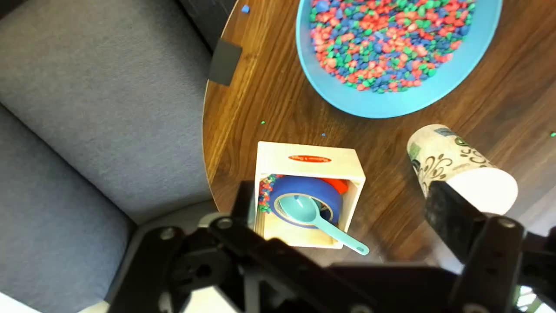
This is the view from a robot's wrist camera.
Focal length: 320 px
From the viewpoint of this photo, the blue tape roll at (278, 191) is 41.9 centimetres away.
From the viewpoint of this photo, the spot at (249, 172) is 45.3 centimetres away.
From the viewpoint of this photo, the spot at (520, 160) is 45.1 centimetres away.
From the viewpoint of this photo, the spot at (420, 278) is 9.0 centimetres away.
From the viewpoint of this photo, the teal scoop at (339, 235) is 43.3 centimetres away.
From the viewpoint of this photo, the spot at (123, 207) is 131.5 centimetres away.
